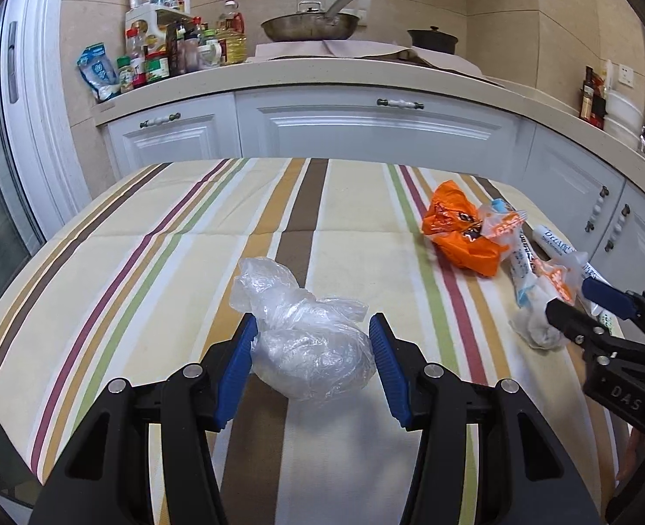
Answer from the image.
- the spot at 263,304 range from camera: 4.6 inches
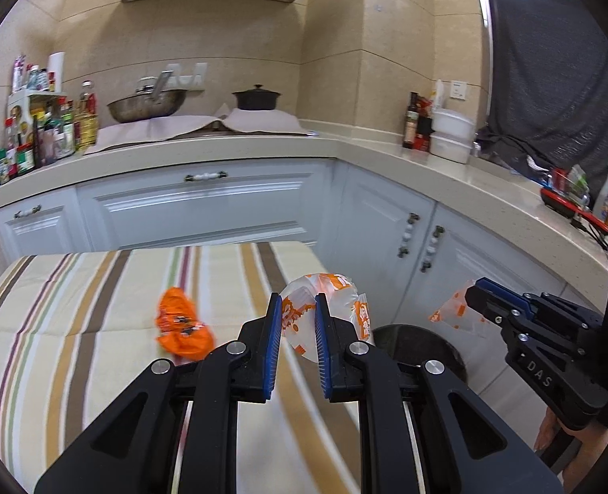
- the spot at 415,224 range from camera: 21.4 inches
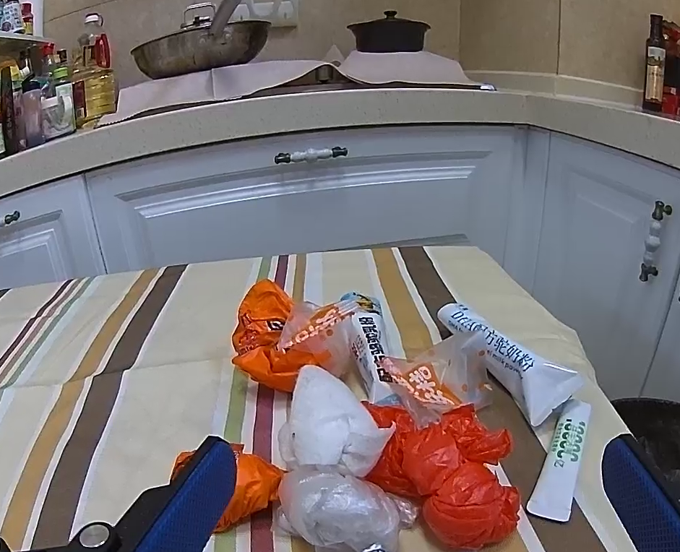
- the spot at 420,81 range from camera: 30.7 inches
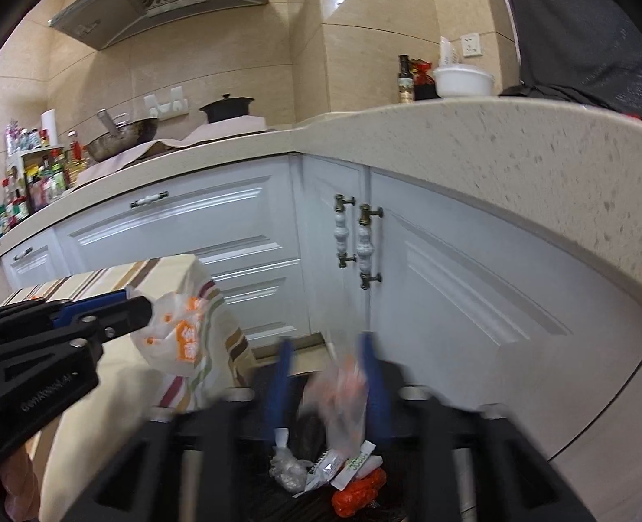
- the spot at 302,278 range from camera: 33.2 inches
